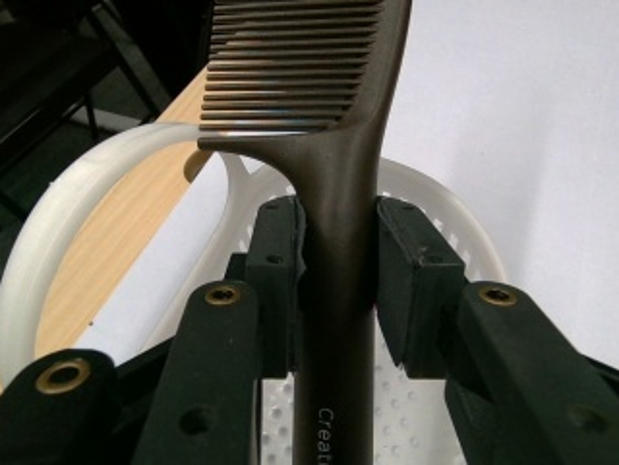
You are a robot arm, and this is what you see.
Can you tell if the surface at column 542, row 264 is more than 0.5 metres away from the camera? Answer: no
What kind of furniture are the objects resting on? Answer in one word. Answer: Table
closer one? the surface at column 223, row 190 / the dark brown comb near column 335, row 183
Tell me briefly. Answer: The dark brown comb near column 335, row 183.
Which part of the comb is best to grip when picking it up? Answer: The handle, not the teeth
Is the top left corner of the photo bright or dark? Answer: Dark, with little detail visible
